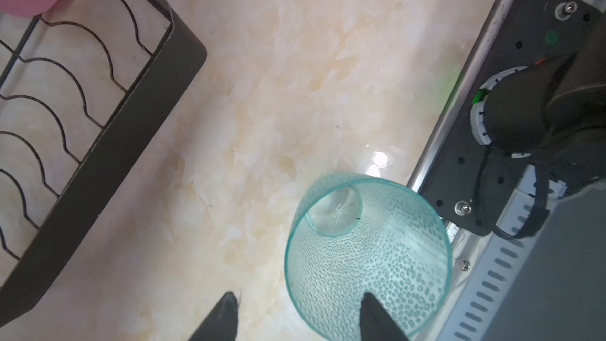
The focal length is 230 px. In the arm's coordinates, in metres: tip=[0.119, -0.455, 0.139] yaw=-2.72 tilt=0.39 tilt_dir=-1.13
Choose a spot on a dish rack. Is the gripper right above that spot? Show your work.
Dish rack: pixel (176, 60)
Spot straight below the gripper: (298, 282)
Gap right in the picture ~ -0.086 m
Gap up in the picture ~ 0.119 m
Picture right, in the arm's axes = (cos(yaw), sin(yaw)) = (cos(-2.72), sin(-2.72)) = (-0.912, -0.409)
Picture up, in the arm's axes = (-sin(yaw), cos(yaw)) = (0.409, -0.912)
Move = gap right * picture right + gap up * picture up = -0.086 * (-0.912, -0.409) + 0.119 * (0.409, -0.912) = (0.127, -0.073) m
New position = tip + move = (0.119, -0.455) + (0.127, -0.073) = (0.246, -0.528) m
Distance to move = sqrt(0.127**2 + (-0.073)**2) = 0.146 m
Lined up (within 0.02 m)? 0.146 >= 0.02, so no
